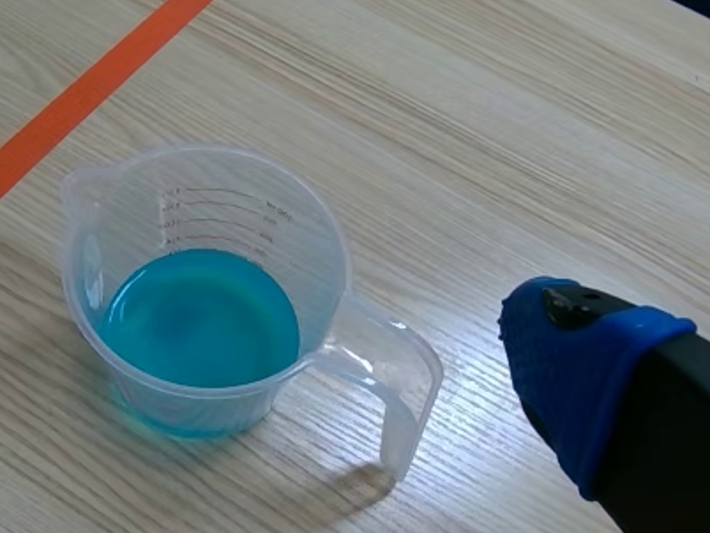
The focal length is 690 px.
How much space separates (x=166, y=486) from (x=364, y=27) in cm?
28.8

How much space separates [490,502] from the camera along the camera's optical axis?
0.956 feet

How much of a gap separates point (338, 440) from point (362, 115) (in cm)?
18.2

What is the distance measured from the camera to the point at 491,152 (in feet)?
1.281

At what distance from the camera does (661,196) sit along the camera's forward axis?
1.322 ft

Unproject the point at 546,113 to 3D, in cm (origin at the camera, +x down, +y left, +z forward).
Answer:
(-8.8, -11.0, 41.6)

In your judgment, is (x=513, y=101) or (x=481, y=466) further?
(x=513, y=101)

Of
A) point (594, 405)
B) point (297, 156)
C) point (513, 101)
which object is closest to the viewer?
point (594, 405)

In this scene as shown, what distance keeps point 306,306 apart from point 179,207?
0.205ft

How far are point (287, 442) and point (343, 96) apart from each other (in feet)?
0.649

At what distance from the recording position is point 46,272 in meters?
0.296

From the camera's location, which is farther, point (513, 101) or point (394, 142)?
point (513, 101)

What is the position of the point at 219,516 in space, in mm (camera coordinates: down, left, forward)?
(97, 53, 263)

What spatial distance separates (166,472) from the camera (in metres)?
0.266

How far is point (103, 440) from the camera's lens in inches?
10.47

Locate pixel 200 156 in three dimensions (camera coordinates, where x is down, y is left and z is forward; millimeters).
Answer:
(-39, 55, 241)

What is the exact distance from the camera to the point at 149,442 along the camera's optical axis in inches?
10.62

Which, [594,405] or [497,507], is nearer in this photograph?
[594,405]

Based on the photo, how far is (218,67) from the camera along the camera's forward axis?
377mm

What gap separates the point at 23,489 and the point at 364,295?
0.550 feet

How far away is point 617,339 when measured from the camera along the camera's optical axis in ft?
0.292

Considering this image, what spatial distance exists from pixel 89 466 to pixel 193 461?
0.133 feet

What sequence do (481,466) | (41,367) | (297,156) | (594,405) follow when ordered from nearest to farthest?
(594,405)
(41,367)
(481,466)
(297,156)
